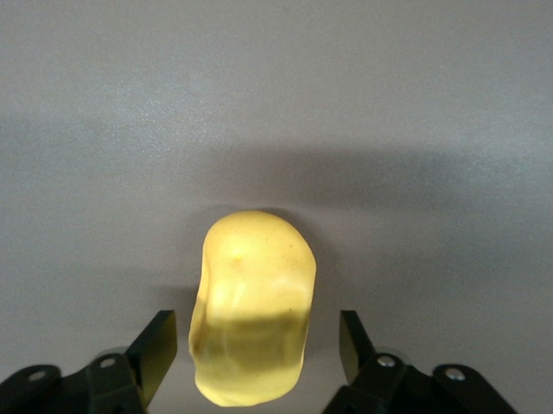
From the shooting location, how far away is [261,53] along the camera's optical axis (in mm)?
159

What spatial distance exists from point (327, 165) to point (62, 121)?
133 mm

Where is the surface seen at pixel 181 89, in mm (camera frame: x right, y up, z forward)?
(-47, 59, 162)

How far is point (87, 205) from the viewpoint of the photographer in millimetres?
171

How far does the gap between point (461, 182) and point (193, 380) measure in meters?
0.18

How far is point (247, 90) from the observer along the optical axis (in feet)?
0.53

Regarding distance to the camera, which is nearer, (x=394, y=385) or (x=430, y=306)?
(x=394, y=385)

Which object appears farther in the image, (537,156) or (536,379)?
(536,379)

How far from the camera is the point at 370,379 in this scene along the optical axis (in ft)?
0.33

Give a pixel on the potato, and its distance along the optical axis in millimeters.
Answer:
(252,308), 139 millimeters

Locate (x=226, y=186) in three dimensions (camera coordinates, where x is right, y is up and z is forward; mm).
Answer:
(-26, 12, 170)

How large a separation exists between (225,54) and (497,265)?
0.582 ft

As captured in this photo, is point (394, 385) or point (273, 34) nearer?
point (394, 385)

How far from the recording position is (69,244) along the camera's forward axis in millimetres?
174

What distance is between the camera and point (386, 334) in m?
0.18

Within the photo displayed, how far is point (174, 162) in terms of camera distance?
167 millimetres

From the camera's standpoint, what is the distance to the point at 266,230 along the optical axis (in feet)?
0.47

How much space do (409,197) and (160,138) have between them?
5.08 inches
